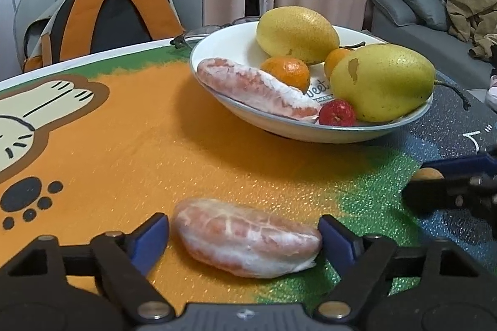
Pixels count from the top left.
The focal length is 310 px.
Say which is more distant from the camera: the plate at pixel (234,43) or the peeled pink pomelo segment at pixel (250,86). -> plate
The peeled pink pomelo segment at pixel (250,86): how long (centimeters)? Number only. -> 8.7
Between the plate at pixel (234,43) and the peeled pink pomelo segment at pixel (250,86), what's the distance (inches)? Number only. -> 5.0
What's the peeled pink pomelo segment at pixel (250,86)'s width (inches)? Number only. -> 0.9
